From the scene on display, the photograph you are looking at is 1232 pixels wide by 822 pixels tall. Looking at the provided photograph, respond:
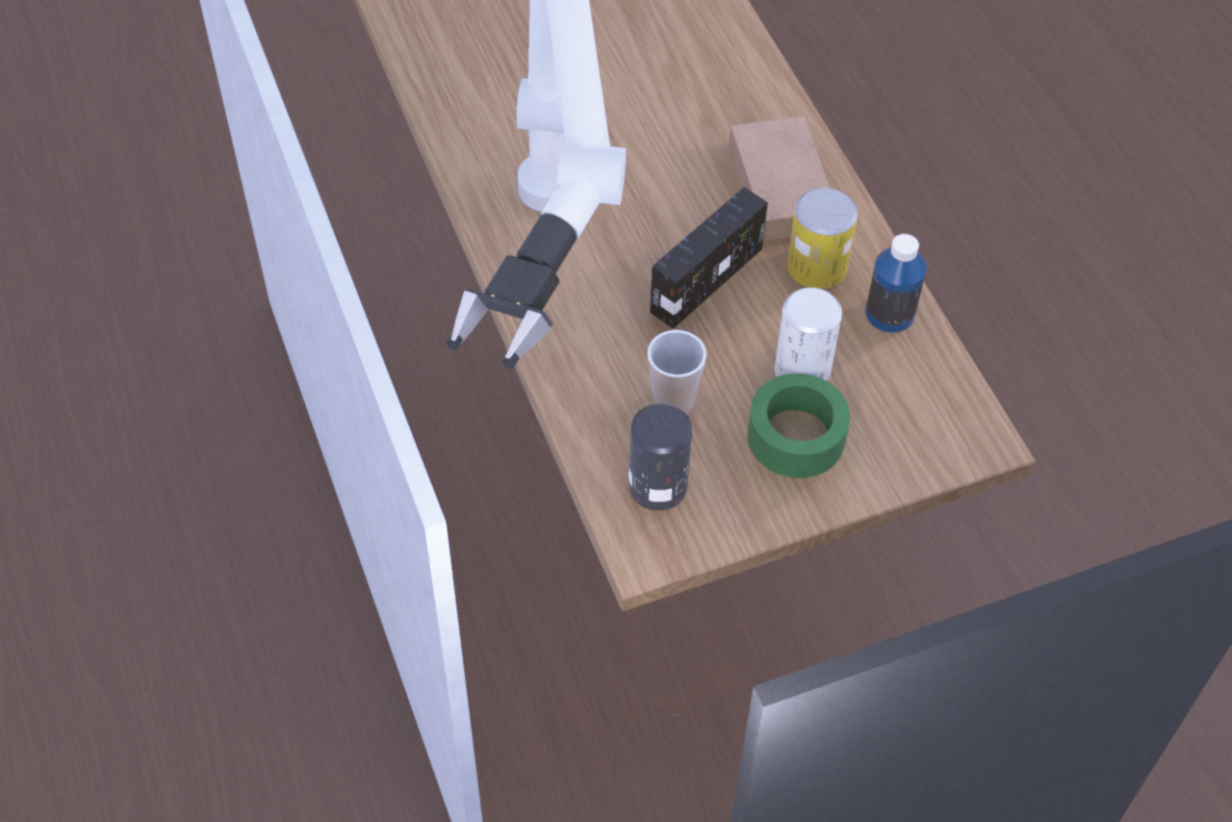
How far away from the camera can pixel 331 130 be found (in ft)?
10.62

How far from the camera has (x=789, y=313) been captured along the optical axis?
1994mm

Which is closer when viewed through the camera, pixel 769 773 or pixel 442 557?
pixel 769 773

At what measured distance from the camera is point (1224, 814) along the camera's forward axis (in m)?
2.50

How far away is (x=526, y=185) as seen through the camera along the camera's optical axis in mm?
2217

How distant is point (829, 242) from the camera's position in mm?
2094

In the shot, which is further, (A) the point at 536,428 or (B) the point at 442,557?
(A) the point at 536,428

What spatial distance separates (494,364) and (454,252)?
253mm

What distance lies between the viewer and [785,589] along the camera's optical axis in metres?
2.70

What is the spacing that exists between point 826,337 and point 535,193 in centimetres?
44.3

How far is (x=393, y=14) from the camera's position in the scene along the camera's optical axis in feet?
8.02

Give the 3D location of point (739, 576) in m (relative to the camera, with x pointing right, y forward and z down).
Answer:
(0.189, 2.710, 0.252)

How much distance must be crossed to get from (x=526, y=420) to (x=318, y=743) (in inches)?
24.95

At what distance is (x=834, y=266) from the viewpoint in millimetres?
2134

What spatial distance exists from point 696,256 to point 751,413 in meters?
0.21

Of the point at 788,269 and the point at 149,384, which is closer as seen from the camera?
the point at 788,269

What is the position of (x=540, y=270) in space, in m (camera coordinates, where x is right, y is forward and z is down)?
(-0.077, 1.811, -0.143)
